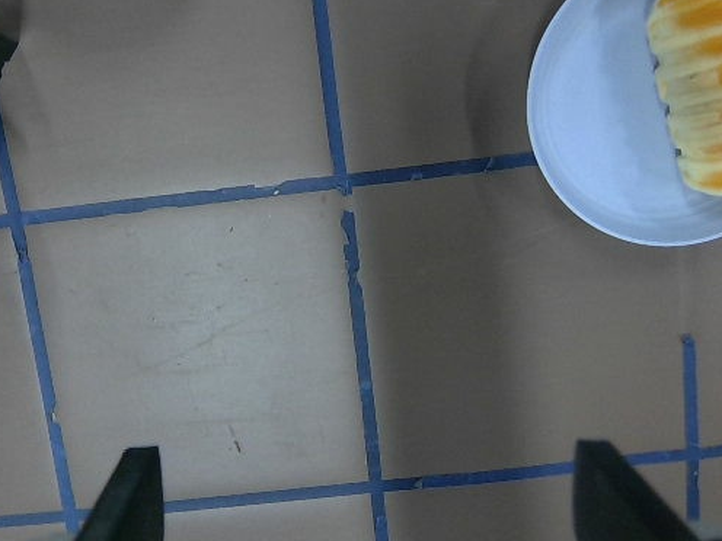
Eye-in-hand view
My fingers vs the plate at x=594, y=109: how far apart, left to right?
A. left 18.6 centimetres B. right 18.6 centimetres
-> B. right 18.6 centimetres
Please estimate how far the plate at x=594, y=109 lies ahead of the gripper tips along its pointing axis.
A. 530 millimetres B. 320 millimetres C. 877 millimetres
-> B. 320 millimetres
